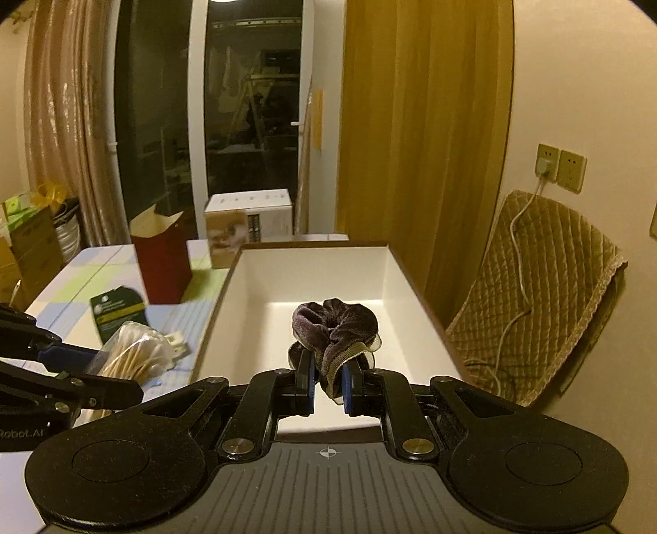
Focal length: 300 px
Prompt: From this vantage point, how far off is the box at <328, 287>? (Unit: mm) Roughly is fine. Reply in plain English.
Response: Depth: 527 mm.

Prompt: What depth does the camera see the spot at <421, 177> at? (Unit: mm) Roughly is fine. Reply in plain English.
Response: 758 mm, roughly.

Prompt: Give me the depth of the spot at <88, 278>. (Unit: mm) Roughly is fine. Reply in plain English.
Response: Around 579 mm.

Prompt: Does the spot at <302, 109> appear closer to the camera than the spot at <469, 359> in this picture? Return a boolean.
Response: False

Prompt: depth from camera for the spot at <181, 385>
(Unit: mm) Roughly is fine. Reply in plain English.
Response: About 369 mm from the camera.

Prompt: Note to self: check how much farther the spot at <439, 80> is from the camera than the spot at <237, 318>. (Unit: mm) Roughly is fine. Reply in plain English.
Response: Depth difference is 189 mm.

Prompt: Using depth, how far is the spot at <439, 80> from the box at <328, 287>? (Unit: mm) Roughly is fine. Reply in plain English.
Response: About 605 mm, straight-line.

